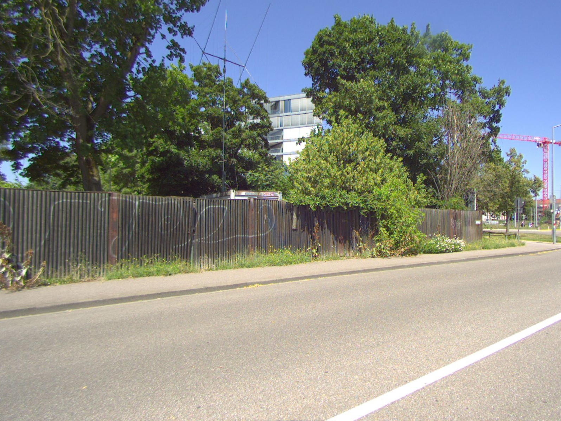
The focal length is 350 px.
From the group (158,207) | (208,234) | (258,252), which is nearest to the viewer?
(158,207)

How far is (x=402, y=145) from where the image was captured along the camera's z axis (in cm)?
2177

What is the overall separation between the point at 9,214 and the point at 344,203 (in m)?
9.90

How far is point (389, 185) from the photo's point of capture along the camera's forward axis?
1769 centimetres

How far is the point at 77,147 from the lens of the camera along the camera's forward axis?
15.5 m

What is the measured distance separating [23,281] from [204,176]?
22.6 meters

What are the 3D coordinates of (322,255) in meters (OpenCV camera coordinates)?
(1.53, 1.54, 12.38)

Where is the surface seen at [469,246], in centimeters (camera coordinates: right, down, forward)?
(983, 178, 1754)

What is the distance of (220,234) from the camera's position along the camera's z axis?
1050 cm

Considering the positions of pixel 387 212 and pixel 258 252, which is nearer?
pixel 258 252

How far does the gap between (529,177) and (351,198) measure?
31.3 m

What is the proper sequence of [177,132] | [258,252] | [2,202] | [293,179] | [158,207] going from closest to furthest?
[2,202] → [158,207] → [258,252] → [293,179] → [177,132]

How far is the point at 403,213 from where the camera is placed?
14326 millimetres

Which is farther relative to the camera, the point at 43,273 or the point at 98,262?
the point at 98,262

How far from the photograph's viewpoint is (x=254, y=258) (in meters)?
10.8

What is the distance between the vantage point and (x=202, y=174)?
2828 cm

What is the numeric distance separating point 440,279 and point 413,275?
75cm

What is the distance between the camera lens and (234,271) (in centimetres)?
935

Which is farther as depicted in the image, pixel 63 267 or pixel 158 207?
pixel 158 207

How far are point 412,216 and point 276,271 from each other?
775 centimetres

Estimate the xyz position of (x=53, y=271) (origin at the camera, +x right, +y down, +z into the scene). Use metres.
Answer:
(-5.13, 1.32, 8.04)

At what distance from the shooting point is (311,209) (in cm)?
1249

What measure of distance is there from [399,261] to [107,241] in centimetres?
884
